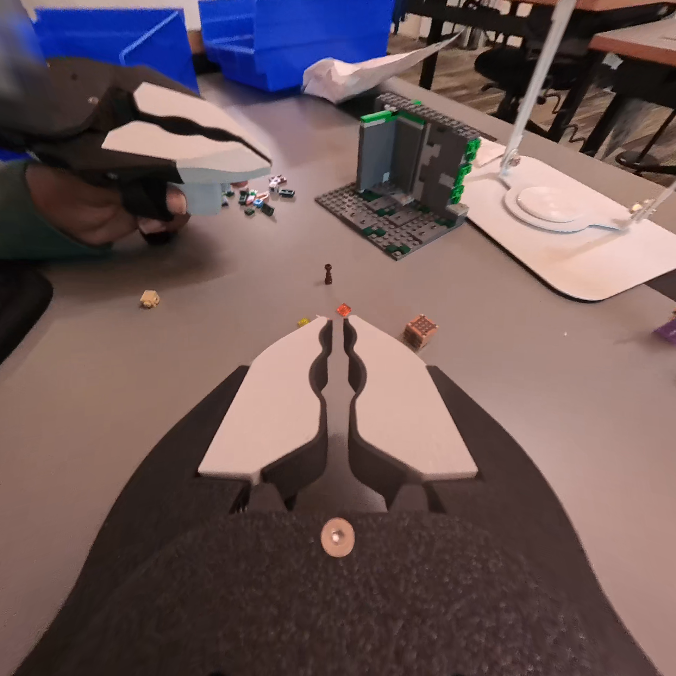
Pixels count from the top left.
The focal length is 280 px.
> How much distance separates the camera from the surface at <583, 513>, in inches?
approximately 5.7 inches
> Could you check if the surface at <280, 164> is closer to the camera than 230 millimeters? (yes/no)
no
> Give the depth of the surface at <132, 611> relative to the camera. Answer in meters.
approximately 0.041 meters
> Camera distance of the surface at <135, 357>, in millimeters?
approximately 196 millimeters
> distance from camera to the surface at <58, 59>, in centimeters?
approximately 17.3 centimeters
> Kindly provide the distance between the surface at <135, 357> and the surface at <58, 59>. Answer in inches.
approximately 7.4 inches
